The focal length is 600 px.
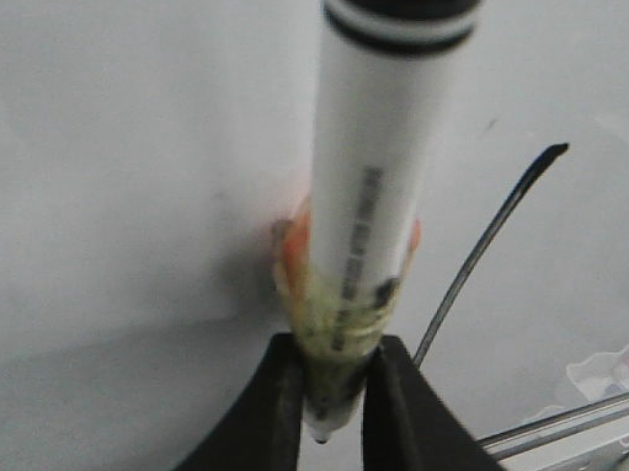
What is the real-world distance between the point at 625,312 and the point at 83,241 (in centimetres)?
19.2

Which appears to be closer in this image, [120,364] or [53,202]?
[53,202]

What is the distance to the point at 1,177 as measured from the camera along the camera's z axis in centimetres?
8.9

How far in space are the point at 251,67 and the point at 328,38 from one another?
22 mm

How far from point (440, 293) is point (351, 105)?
98 millimetres

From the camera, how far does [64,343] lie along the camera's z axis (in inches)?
4.71

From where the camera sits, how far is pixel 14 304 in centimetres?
10.8

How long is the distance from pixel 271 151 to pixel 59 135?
0.107 ft

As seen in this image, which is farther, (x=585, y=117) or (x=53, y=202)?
(x=585, y=117)

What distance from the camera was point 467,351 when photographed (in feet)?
0.630

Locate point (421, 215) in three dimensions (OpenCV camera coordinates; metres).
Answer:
(0.023, -0.004, 0.132)

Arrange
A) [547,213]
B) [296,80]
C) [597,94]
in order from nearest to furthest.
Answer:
1. [296,80]
2. [597,94]
3. [547,213]

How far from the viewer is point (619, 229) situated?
17.0 cm

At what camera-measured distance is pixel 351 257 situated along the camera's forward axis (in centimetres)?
8.7

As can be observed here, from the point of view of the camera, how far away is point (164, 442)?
0.530ft

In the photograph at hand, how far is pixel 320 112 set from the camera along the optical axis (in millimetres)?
76

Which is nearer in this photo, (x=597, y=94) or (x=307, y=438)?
(x=597, y=94)

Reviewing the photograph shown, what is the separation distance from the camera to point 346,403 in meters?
0.114

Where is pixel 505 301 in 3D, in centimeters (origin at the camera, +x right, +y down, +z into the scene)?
(5.6, 1.9, 17.7)

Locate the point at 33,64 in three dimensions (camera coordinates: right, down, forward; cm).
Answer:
(-3.6, -2.2, 7.8)

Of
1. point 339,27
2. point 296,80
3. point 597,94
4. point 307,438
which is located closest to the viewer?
point 339,27

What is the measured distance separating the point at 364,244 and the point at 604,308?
0.157 meters

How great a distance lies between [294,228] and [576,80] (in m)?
0.063
